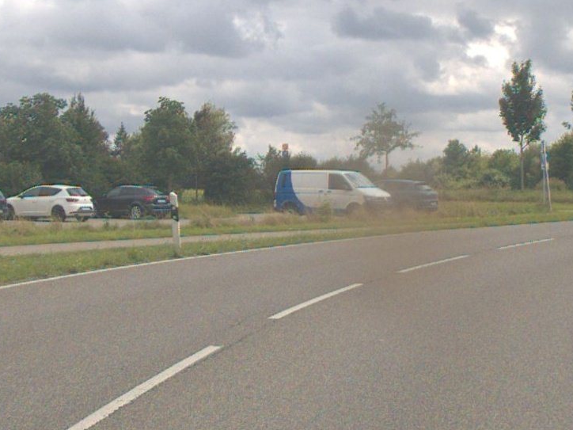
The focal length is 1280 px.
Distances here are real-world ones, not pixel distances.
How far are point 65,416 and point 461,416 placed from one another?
8.15 feet

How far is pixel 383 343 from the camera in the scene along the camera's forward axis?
11238mm

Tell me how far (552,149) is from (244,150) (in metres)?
17.1

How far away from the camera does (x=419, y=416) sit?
26.7 ft

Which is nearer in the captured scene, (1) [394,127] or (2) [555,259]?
(2) [555,259]

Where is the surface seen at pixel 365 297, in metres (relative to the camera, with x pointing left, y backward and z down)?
(-0.90, -14.78, 0.90)

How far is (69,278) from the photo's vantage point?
16533 millimetres

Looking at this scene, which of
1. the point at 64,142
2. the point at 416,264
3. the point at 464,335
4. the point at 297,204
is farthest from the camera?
the point at 64,142

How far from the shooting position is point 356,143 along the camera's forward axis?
240 ft

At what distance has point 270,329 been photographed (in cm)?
1200

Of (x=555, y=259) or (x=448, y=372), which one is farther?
(x=555, y=259)

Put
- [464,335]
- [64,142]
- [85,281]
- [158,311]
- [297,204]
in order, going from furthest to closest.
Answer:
1. [64,142]
2. [297,204]
3. [85,281]
4. [158,311]
5. [464,335]

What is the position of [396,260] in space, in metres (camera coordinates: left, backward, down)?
(-1.75, -20.34, 0.68)

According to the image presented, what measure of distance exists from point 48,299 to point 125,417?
6290mm

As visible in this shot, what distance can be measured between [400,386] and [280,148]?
6337cm

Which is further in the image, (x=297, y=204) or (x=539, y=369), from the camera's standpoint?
(x=297, y=204)

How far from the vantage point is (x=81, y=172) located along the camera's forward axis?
5869 centimetres

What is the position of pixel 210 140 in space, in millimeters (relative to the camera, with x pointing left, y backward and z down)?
(3594, -60546, -3355)

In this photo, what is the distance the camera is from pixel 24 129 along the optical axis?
57.7 metres

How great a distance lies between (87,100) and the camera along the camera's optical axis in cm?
7162

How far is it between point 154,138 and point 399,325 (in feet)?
160

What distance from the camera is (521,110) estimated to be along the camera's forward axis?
74389mm

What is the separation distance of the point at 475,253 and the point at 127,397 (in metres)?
14.4
